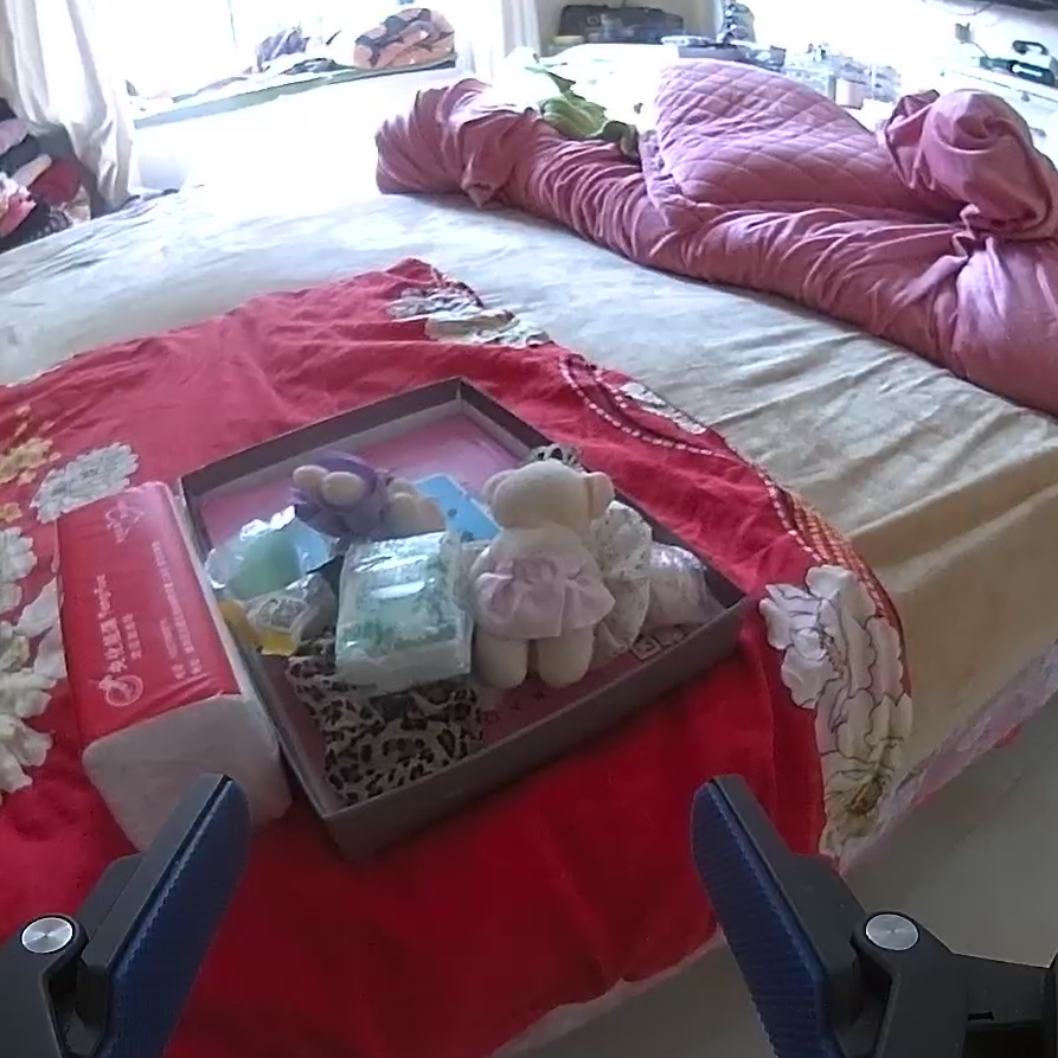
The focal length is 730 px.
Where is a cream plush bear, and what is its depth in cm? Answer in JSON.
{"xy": [540, 595], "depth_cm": 31.0}
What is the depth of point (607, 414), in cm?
52.5
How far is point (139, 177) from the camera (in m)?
2.233
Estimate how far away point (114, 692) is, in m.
0.263
